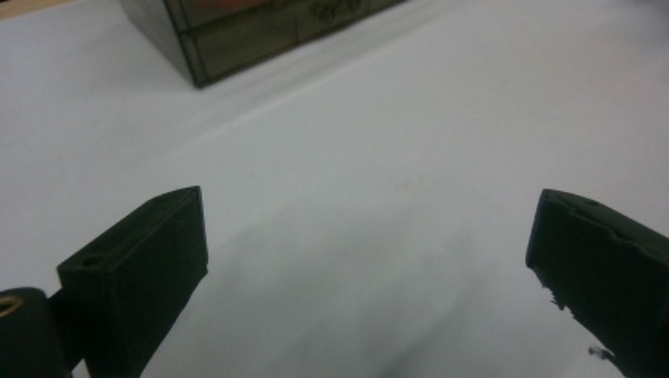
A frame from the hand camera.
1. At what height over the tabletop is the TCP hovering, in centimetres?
4.6 cm
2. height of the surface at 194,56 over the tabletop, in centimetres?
2.3 cm
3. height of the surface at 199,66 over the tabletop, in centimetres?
1.6 cm
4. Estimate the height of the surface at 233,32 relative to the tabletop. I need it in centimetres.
2.8 cm
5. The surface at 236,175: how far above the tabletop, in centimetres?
0.0 cm
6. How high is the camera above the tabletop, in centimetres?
14.2 cm
